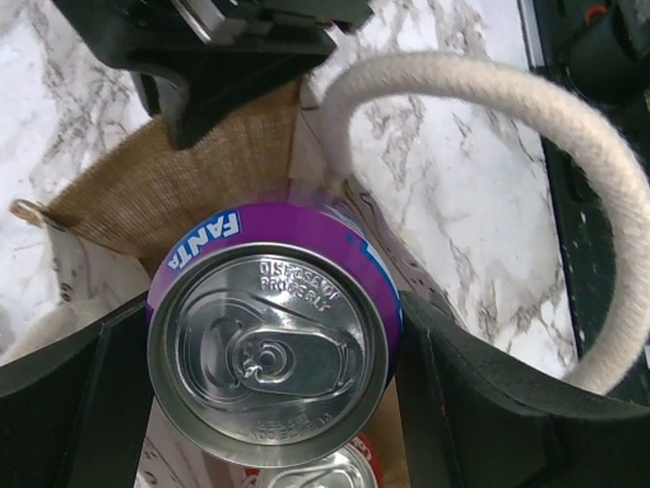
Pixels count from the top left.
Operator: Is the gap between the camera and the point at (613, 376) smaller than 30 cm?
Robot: Yep
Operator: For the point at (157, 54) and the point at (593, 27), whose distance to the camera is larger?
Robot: The point at (593, 27)
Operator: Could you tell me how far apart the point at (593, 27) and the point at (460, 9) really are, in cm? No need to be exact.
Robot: ~10 cm
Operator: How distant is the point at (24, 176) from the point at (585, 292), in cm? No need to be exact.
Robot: ~41 cm
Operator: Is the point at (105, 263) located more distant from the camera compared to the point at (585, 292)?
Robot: Nope
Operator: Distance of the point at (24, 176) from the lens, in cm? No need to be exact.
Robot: ~33 cm
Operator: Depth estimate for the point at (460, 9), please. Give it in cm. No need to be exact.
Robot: ~39 cm
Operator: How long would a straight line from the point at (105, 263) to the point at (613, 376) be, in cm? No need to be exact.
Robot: ~21 cm
